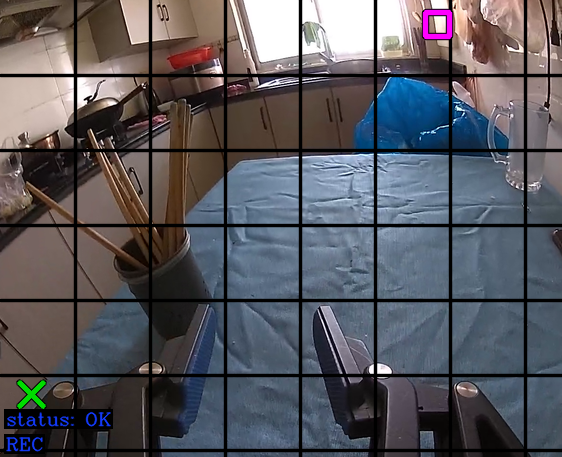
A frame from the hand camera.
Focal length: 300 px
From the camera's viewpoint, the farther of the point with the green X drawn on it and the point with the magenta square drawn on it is the point with the magenta square drawn on it.
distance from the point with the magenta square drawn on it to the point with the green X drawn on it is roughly 248.5 cm
